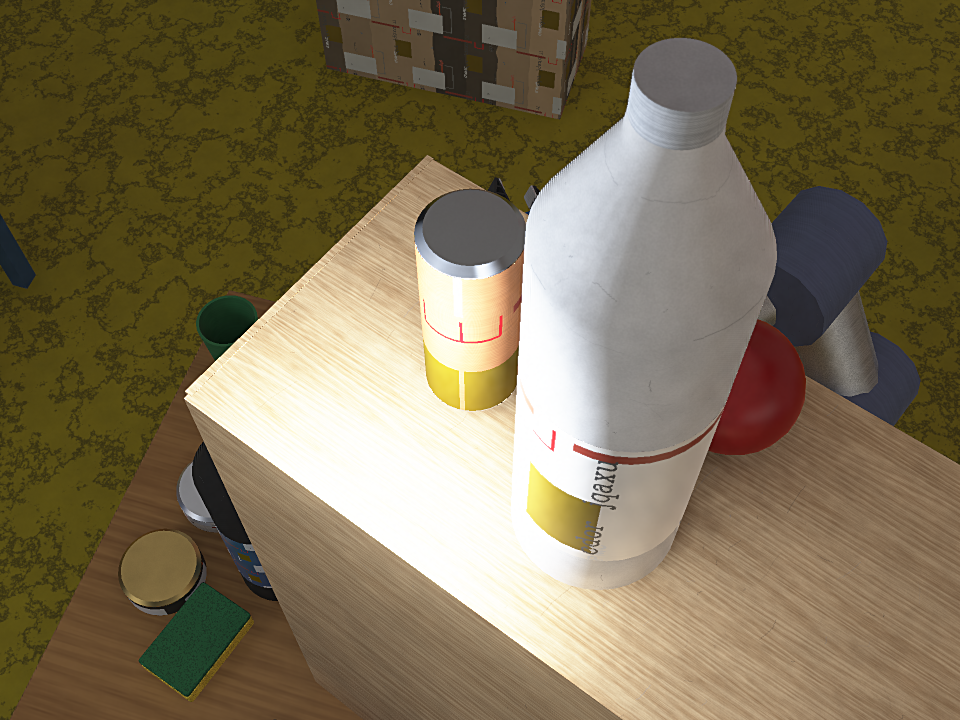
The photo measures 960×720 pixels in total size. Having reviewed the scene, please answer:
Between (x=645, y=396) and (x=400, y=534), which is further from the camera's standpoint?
(x=400, y=534)

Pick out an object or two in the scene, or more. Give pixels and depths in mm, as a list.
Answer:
- bottle (634, 322): 364 mm

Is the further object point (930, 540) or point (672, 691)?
point (930, 540)

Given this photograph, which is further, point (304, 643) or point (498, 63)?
point (498, 63)

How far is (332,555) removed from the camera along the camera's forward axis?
0.670 m

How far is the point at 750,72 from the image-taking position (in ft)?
9.314

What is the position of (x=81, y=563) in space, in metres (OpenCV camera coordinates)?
(-0.771, 0.394, 2.153)

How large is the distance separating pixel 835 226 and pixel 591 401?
0.595 meters

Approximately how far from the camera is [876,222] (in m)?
0.943

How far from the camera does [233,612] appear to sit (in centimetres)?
112.7

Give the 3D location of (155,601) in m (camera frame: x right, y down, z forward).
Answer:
(-0.328, 0.244, 1.124)

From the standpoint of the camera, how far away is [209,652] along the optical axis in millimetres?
1105

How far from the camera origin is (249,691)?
3.645 ft

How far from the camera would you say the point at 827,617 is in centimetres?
55.8

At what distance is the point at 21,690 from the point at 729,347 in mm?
1977

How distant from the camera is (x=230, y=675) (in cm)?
112.0

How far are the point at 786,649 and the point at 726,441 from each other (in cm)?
10.6

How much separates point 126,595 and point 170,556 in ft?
0.187
